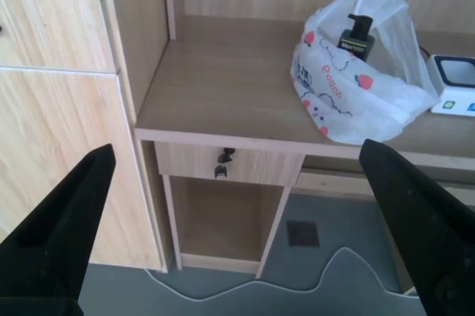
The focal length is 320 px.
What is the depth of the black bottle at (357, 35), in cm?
57.0
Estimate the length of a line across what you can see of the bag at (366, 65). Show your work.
True span ≈ 22.7 cm
Opposite edges: (295, 89), (418, 48)
Span in pixels = sqrt((418 - 295)^2 + (89 - 48)^2) = 130 px
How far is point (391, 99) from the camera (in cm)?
47.1
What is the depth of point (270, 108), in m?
0.580
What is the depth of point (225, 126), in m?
0.550
